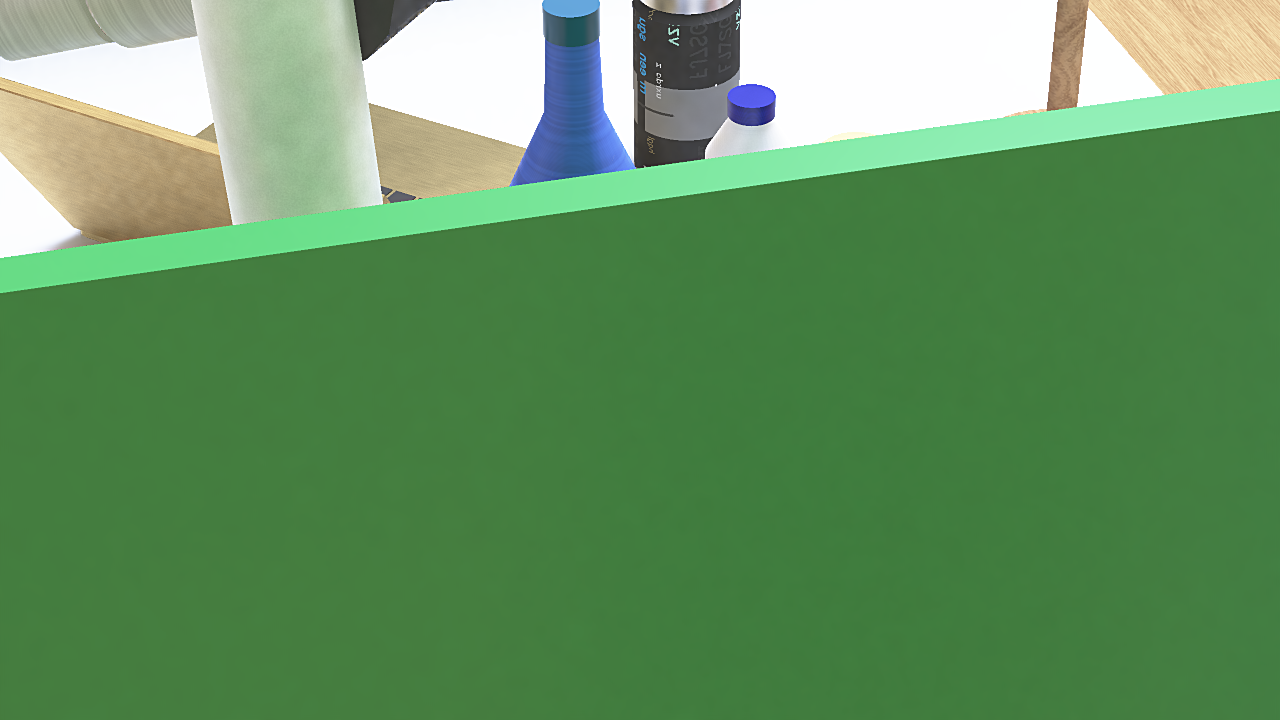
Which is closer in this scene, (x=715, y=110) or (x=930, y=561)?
(x=930, y=561)

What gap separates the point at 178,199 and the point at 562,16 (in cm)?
33.7

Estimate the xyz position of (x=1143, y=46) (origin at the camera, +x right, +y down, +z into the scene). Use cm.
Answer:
(76.8, -47.8, 374.6)

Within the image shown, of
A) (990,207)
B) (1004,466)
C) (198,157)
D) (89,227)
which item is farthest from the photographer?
(89,227)

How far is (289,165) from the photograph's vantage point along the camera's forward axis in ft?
3.643

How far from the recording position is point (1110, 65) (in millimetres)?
1826

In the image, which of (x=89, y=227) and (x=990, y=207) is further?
(x=89, y=227)

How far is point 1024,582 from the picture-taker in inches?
36.36

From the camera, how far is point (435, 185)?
1.673m

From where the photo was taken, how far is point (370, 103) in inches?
69.50

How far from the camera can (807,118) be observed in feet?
5.794

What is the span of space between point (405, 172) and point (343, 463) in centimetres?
89.2

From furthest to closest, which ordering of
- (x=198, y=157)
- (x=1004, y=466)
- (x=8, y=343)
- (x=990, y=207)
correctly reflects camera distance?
(x=198, y=157)
(x=1004, y=466)
(x=990, y=207)
(x=8, y=343)

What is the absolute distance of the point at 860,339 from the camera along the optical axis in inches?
32.96

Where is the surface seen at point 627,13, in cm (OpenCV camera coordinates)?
(-1.0, -26.8, 190.0)

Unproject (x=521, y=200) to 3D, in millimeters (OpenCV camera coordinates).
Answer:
(-38, -51, 784)

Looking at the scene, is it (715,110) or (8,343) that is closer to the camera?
(8,343)

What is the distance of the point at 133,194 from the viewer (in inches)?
59.50

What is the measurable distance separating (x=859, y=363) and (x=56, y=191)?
0.872m

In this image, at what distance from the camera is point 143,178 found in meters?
1.472

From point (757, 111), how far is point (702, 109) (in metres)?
0.139

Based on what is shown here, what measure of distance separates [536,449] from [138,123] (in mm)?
643

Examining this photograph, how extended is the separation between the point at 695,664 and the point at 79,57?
1.098 meters
